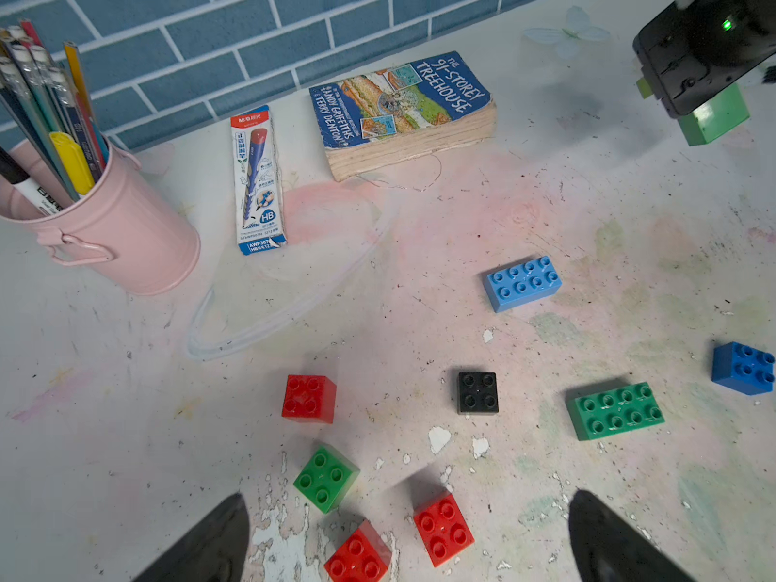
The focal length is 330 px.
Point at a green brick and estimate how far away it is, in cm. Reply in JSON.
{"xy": [607, 413], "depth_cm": 26.6}
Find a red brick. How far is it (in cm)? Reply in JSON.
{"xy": [307, 405], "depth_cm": 25.7}
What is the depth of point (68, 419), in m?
0.305
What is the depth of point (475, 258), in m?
0.342
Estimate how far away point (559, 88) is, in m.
0.426
